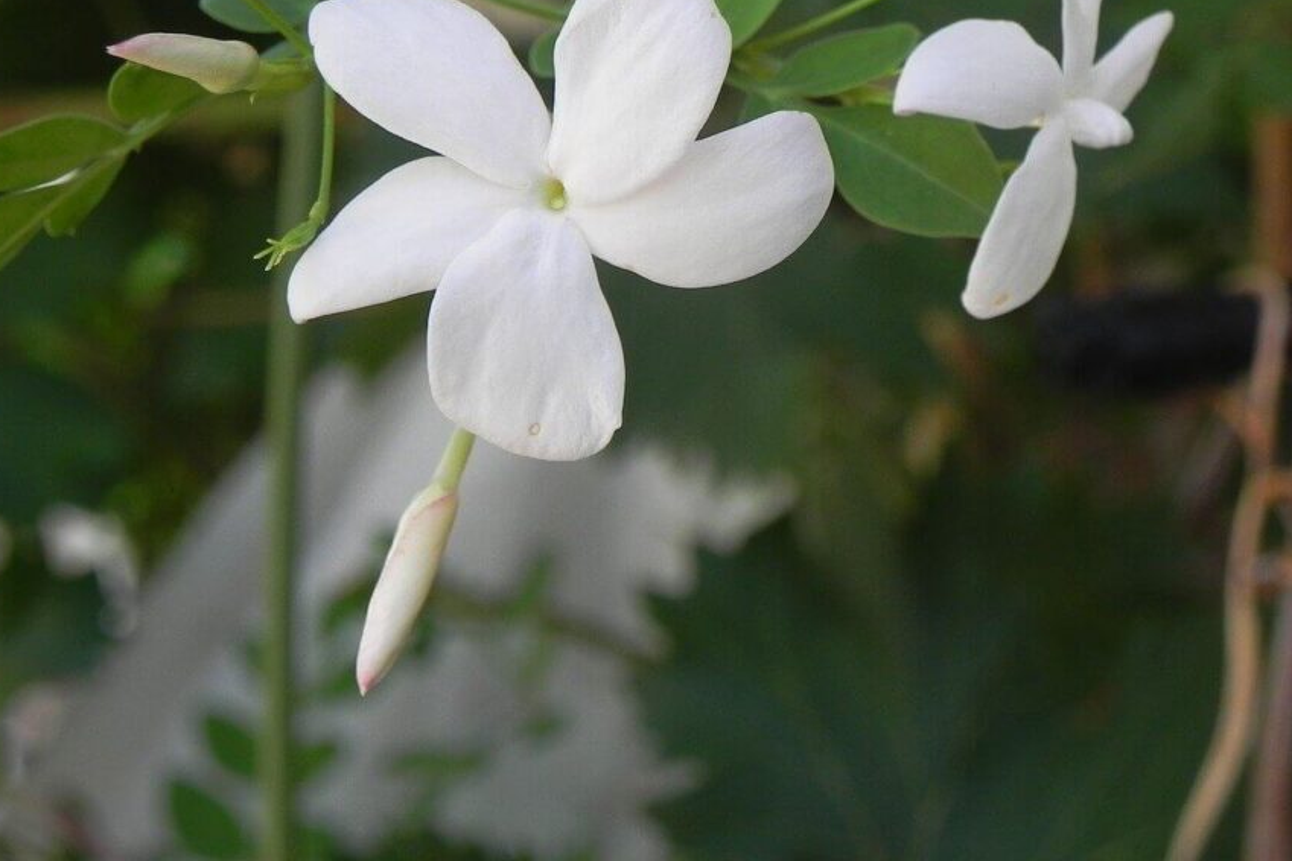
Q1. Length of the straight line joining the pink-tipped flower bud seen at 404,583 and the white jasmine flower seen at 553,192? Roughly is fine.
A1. approx. 3 cm

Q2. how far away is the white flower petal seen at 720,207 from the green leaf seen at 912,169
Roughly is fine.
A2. approx. 2 cm

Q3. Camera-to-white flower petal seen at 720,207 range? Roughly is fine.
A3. approx. 15 cm

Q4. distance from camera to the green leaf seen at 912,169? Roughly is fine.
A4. approx. 16 cm

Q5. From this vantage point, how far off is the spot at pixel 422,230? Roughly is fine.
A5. approx. 15 cm

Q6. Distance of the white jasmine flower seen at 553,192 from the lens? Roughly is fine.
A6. approx. 15 cm

